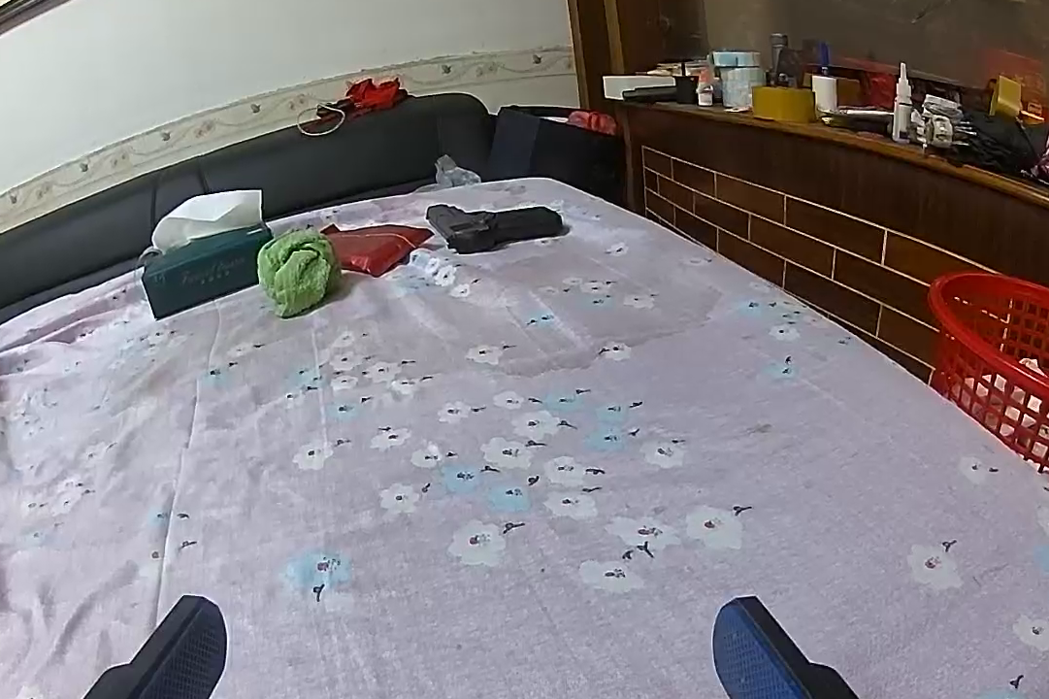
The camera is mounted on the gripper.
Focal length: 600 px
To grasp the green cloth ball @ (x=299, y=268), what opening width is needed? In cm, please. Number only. 6.7
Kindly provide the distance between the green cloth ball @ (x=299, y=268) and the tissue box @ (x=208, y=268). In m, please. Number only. 0.145
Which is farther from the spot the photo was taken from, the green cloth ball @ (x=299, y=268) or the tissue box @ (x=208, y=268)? tissue box
